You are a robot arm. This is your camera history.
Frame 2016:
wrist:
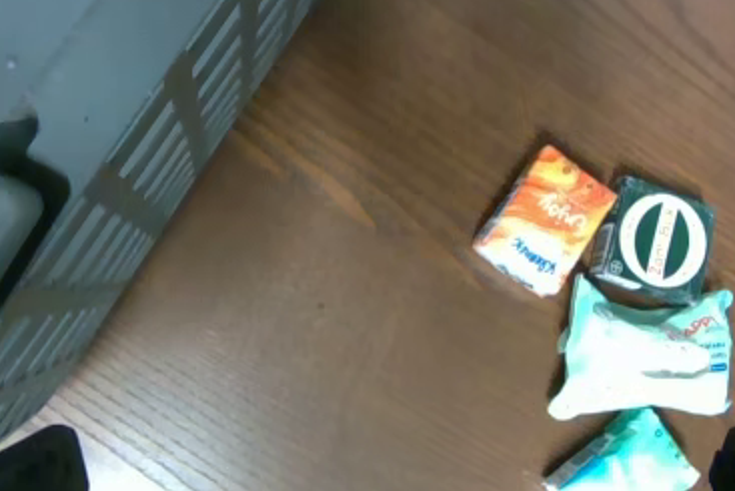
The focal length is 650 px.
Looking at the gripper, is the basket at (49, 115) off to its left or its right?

Left.

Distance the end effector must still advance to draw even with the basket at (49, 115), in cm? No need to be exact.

3 centimetres.

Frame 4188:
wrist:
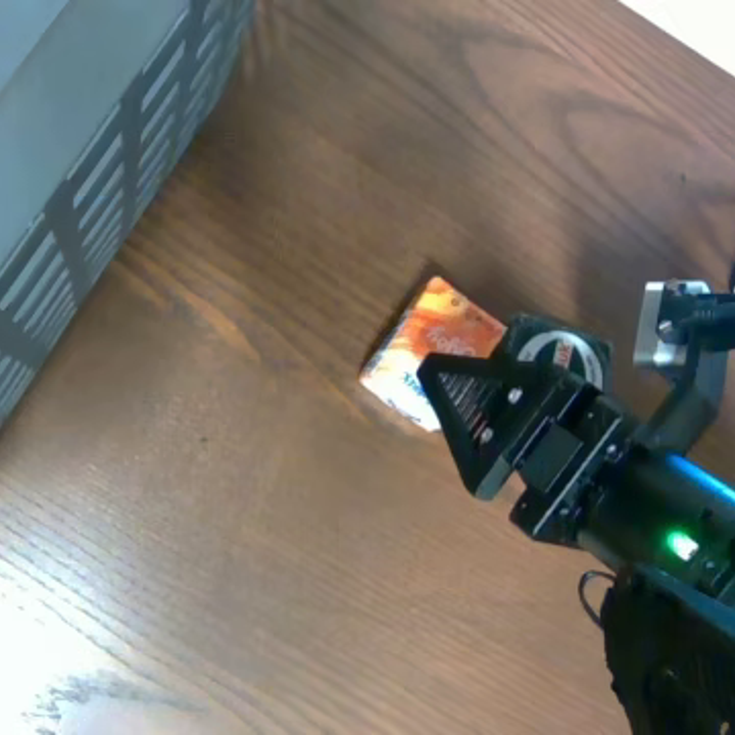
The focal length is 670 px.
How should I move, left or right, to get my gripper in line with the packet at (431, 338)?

Right.

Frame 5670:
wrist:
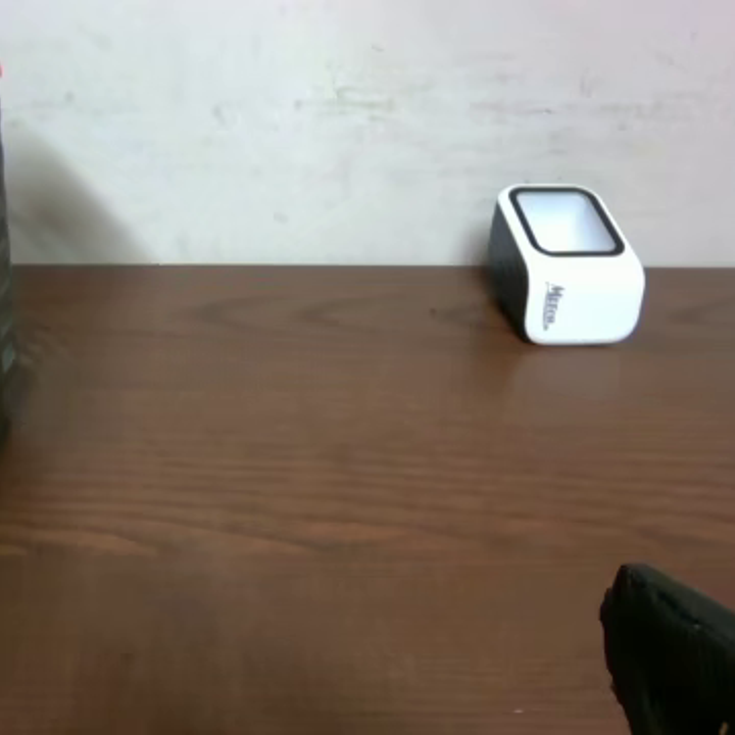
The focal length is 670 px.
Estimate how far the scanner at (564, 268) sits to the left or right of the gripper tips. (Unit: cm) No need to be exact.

20 centimetres right.

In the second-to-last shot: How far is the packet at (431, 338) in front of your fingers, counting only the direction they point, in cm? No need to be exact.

27 centimetres.

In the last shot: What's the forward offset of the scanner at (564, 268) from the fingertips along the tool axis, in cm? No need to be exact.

39 centimetres.

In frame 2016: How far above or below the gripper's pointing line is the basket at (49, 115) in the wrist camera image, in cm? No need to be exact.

4 centimetres up.

